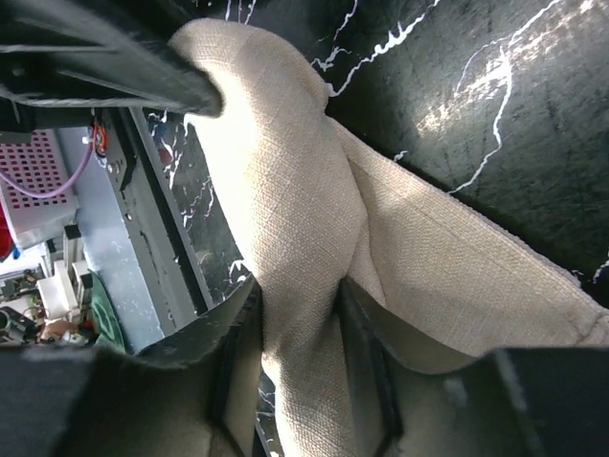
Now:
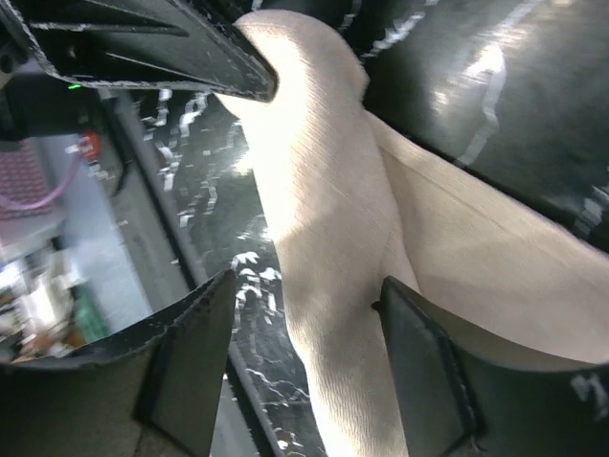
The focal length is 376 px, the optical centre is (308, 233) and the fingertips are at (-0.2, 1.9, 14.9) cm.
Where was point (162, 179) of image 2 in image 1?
[166, 177]
